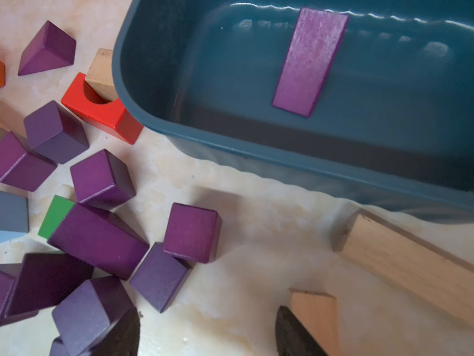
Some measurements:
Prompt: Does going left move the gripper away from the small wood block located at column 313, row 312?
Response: Yes.

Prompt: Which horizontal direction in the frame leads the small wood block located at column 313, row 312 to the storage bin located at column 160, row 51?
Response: Left.

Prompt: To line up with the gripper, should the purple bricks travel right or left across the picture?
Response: Right.

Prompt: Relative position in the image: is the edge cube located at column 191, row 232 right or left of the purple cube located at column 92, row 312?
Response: Right.

